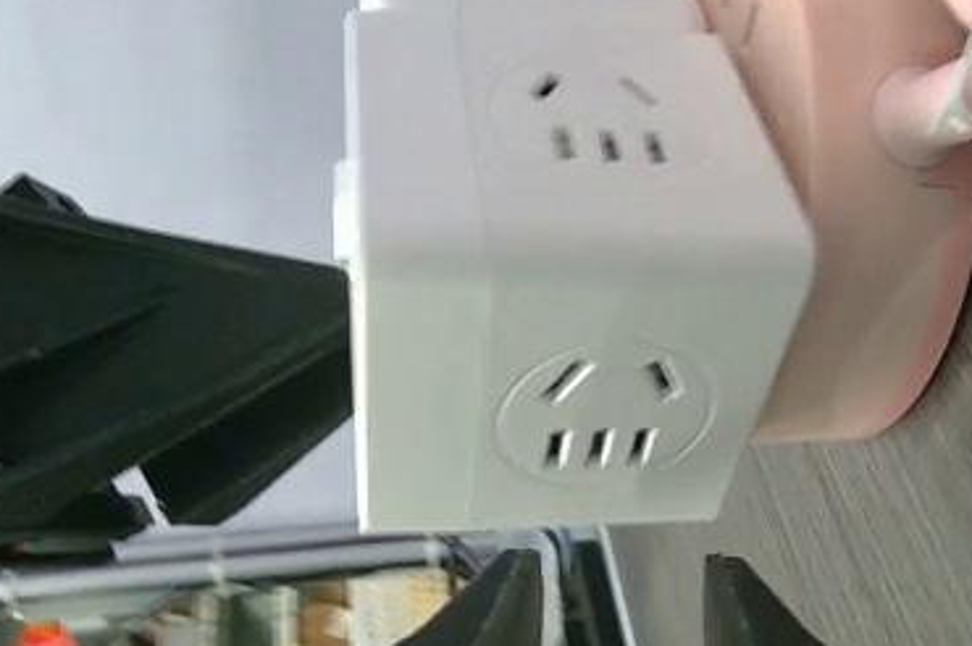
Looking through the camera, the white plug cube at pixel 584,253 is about thirteen centimetres away.
